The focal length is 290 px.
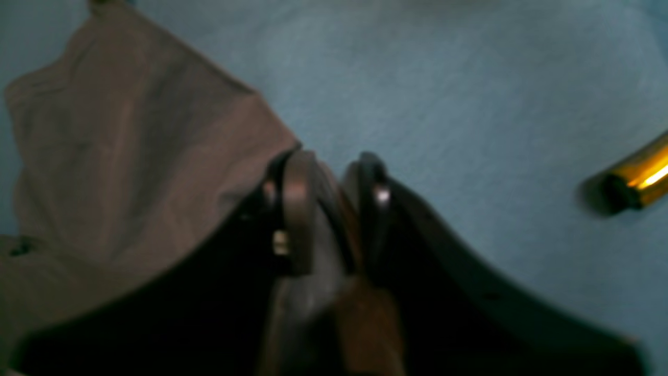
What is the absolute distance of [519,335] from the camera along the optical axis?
46mm

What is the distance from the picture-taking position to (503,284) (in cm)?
5.7

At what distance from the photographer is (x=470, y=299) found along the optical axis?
54 mm

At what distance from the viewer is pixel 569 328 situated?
1.82 inches

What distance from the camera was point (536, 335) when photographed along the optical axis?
0.149 ft

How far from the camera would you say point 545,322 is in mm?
48
